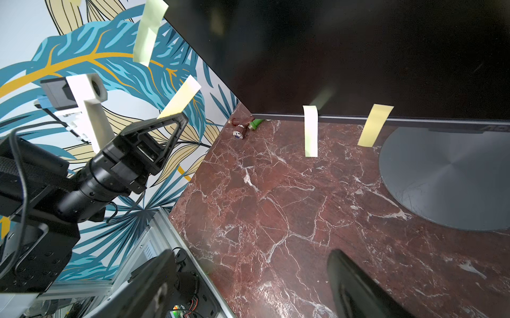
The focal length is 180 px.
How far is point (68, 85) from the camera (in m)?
0.20
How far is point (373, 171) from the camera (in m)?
0.37
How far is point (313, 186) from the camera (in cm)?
41.7
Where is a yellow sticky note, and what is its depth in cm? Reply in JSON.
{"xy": [190, 87], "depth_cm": 24.2}
